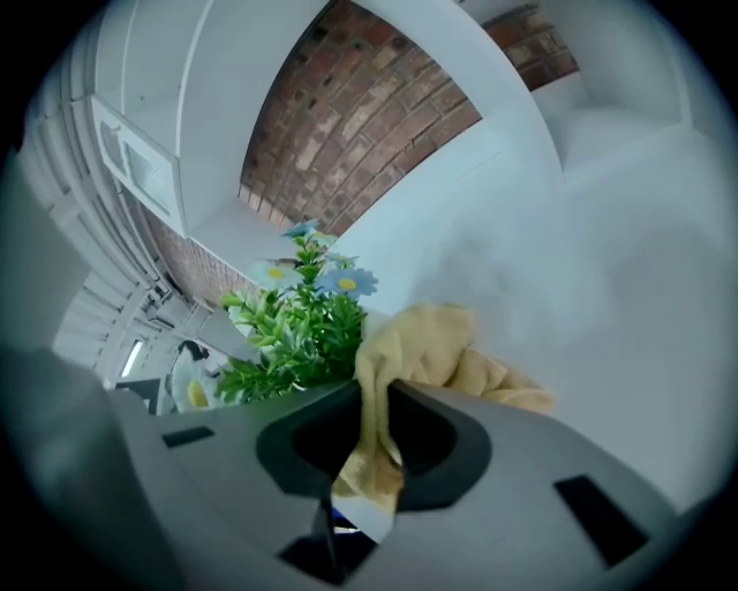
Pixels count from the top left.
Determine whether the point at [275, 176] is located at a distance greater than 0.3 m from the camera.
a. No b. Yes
b.
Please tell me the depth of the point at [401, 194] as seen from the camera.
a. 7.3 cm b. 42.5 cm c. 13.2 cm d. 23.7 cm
b.
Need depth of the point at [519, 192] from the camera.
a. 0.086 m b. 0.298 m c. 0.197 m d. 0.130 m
c.
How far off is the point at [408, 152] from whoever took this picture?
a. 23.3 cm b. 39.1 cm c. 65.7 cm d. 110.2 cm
b.
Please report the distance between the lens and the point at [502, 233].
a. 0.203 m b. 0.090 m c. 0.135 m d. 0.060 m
a.
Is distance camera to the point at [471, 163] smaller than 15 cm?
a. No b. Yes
a.
